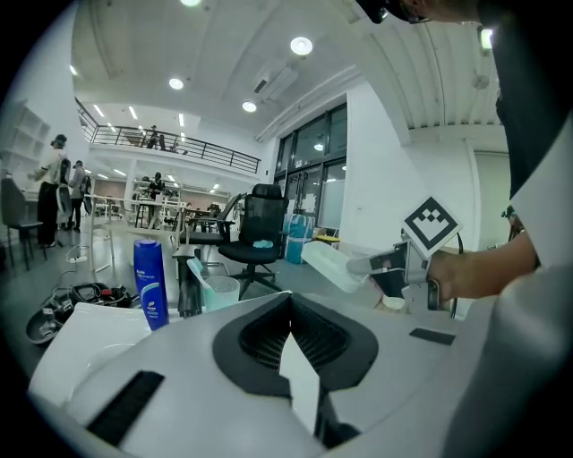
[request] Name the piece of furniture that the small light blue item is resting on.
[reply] The black office chair.
[request] What depth does the camera see the spot at x=355, y=170 at (m)?
[reply] 2.43 metres.
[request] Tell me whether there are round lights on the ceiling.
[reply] Yes, there are several round lights on the ceiling.
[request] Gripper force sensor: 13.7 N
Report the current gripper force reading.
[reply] The gripper force sensor reads 13.7 N.
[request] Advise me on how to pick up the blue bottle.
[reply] Grip it gently around the middle of its body and keep it upright so it doesn't tip or get squeezed.
